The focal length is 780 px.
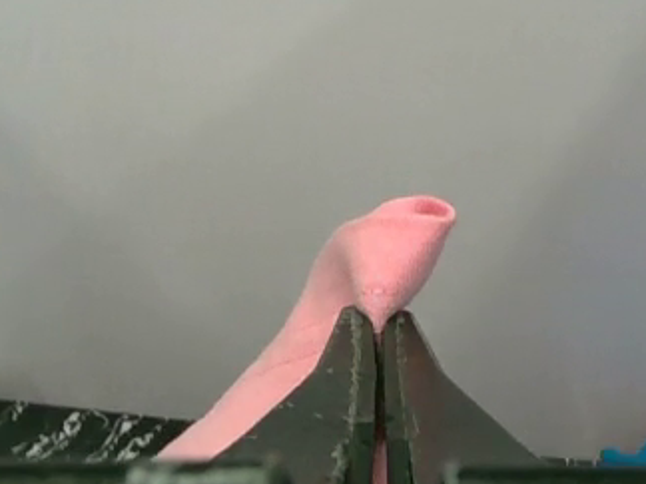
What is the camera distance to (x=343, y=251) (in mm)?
151

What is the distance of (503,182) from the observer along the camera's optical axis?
82.3 centimetres

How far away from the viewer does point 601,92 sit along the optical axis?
0.75 metres

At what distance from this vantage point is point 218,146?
0.88 metres

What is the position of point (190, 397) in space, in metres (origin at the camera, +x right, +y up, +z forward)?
(-0.178, -0.211, 1.085)

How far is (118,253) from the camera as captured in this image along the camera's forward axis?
0.99 meters

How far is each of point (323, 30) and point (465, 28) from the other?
0.468ft

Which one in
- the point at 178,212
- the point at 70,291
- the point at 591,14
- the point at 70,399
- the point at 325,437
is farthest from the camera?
the point at 70,399

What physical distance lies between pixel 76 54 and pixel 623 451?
0.80 m

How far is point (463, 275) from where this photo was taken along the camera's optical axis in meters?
0.89

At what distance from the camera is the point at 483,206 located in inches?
33.20

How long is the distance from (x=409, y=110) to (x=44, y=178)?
44.9cm

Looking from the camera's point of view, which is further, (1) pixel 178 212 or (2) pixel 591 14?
(1) pixel 178 212

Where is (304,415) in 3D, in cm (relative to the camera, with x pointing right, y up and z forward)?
(-0.2, -2.0, 9.3)

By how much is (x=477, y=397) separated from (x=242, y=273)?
33.1 cm

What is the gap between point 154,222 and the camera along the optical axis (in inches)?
37.38

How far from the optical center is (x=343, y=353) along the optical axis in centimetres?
11.6

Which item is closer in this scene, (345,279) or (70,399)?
(345,279)

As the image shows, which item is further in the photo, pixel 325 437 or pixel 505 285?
pixel 505 285

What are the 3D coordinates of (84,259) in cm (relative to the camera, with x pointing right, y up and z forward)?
(-29.6, -2.2, 100.3)

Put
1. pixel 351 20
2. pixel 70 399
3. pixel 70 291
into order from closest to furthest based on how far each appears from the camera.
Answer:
pixel 351 20, pixel 70 291, pixel 70 399

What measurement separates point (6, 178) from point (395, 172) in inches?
18.62

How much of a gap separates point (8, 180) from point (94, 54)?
212 millimetres
